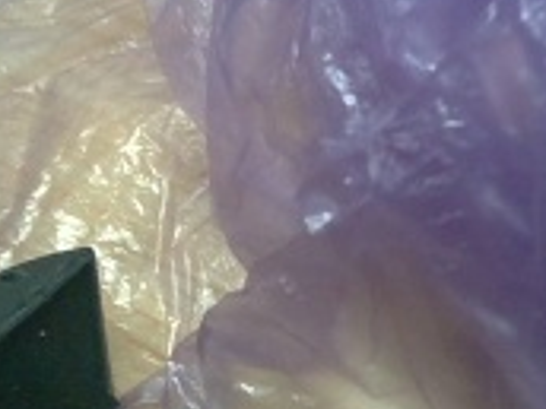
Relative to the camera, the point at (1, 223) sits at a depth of 12 cm.
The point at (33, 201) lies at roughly 13 cm from the camera.
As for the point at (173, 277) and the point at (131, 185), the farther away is the point at (131, 185).
